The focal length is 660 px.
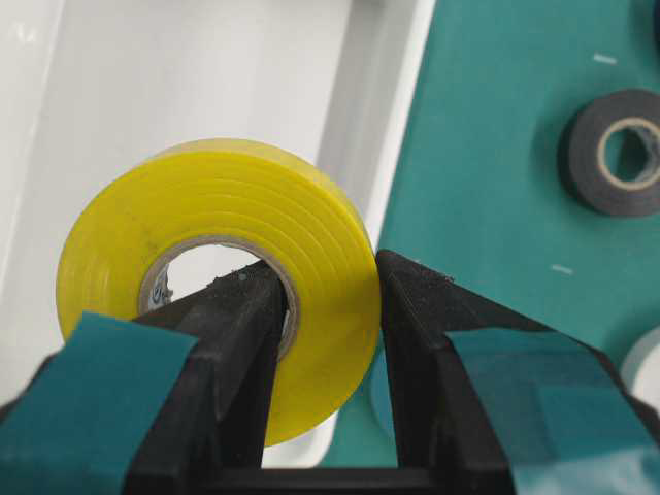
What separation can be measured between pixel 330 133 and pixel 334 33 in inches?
2.16

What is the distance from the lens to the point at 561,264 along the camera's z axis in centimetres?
36.6

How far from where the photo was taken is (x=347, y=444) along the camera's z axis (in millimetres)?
373

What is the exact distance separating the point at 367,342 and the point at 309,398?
2.0 cm

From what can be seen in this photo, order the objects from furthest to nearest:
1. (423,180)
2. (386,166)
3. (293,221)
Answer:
1. (423,180)
2. (386,166)
3. (293,221)

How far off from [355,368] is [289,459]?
0.218 m

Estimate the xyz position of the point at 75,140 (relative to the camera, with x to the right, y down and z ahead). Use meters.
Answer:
(-0.135, -0.057, 0.363)

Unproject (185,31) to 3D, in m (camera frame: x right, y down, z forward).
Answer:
(-0.074, -0.116, 0.360)

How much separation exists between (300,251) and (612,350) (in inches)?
11.41

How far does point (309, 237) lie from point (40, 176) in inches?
10.79

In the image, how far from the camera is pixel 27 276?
368 mm

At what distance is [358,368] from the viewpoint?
0.153 m

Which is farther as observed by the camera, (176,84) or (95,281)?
(176,84)

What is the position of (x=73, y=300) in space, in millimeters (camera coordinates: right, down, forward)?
(-54, 13, 144)

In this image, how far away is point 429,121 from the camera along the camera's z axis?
361 mm

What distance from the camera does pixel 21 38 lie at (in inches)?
13.40

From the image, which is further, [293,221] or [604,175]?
[604,175]

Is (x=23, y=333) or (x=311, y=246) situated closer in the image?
(x=311, y=246)

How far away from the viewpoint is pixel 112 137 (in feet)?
1.193

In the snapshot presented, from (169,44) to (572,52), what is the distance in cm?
22.2

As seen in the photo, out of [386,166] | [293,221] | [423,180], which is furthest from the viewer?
[423,180]

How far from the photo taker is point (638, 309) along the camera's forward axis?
1.207ft

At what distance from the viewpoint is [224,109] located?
36.3cm
